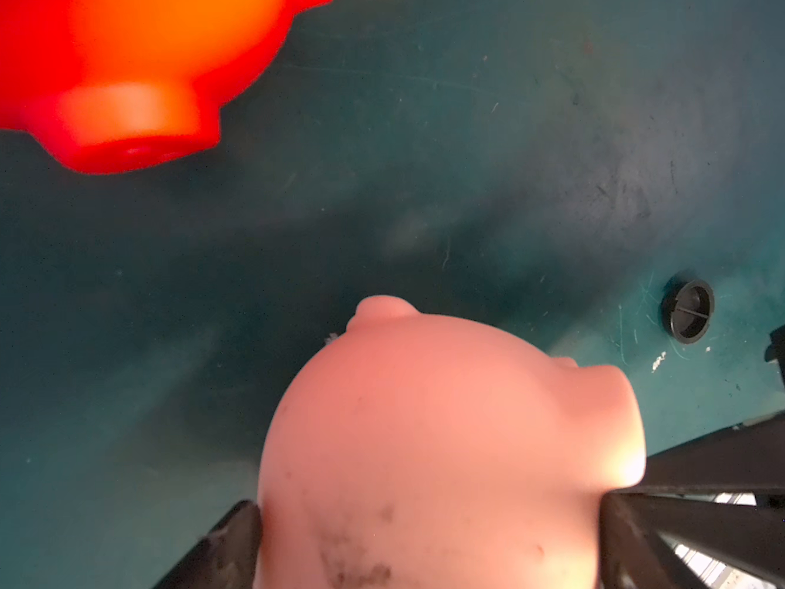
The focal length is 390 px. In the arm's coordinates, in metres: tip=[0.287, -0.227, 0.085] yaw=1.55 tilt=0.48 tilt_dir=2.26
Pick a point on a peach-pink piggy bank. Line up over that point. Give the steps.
Peach-pink piggy bank: at (450, 447)
Spot straight below the gripper: (428, 485)
Gap right in the image ~ 0.002 m
Gap up in the image ~ 0.015 m
Image right, in the arm's axes = (cos(yaw), sin(yaw)) = (cos(1.55), sin(1.55)) = (0.021, 1.000)
Image up, in the arm's axes = (-sin(yaw), cos(yaw)) = (-1.000, 0.021)
Move = gap right * image right + gap up * image up = 0.002 * (0.021, 1.000) + 0.015 * (-1.000, 0.021) = (-0.015, 0.002) m
Target = tip + move = (0.287, -0.227) + (-0.015, 0.002) = (0.272, -0.225) m
Distance to move = sqrt((-0.015)**2 + 0.002**2) = 0.015 m
Lined up before the move (within 0.02 m)? 0.015 < 0.02, so yes
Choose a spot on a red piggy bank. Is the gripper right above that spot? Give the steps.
Red piggy bank: at (82, 22)
Spot straight below the gripper: (428, 485)
Gap right in the image ~ -0.057 m
Gap up in the image ~ 0.091 m
Image right, in the arm's axes = (cos(yaw), sin(yaw)) = (cos(1.55), sin(1.55)) = (0.021, 1.000)
Image up, in the arm's axes = (-sin(yaw), cos(yaw)) = (-1.000, 0.021)
Move = gap right * image right + gap up * image up = -0.057 * (0.021, 1.000) + 0.091 * (-1.000, 0.021) = (-0.092, -0.055) m
Target = tip + move = (0.287, -0.227) + (-0.092, -0.055) = (0.195, -0.282) m
Distance to move = sqrt((-0.092)**2 + (-0.055)**2) = 0.107 m
Lined up (within 0.02 m)? 0.107 >= 0.02, so no
